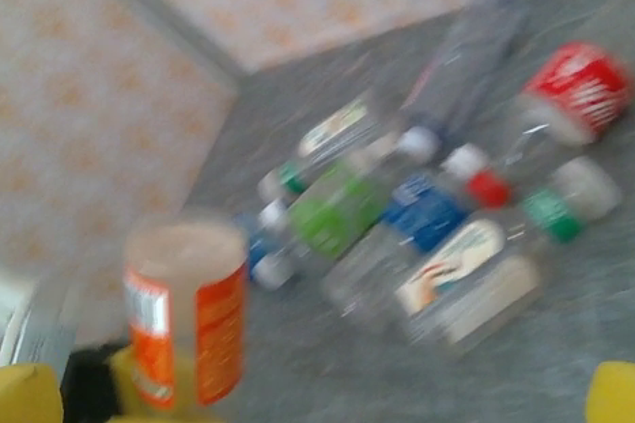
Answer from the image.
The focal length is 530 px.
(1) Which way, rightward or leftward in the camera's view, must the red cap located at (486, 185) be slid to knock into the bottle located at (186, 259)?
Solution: Leftward.
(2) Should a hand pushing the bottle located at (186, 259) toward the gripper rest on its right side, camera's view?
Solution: No.
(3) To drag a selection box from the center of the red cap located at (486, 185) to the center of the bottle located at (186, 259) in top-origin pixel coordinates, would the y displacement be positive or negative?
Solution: Positive.
